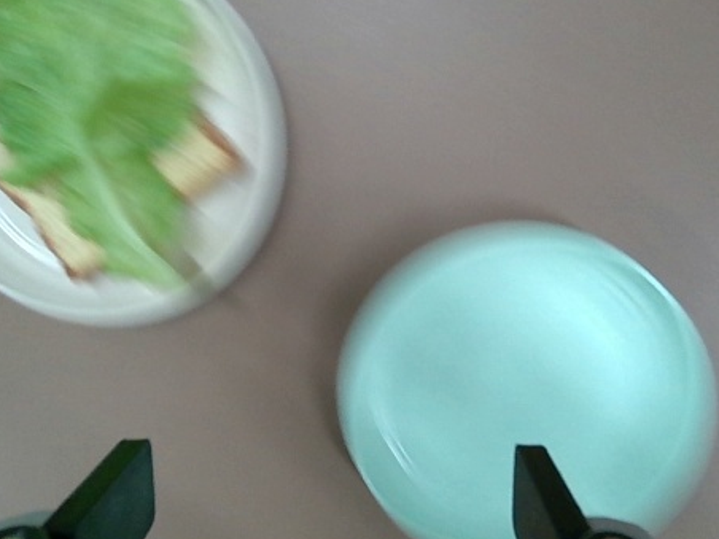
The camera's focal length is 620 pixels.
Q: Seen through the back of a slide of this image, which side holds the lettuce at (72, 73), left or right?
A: right
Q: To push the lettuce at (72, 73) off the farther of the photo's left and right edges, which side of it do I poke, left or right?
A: left
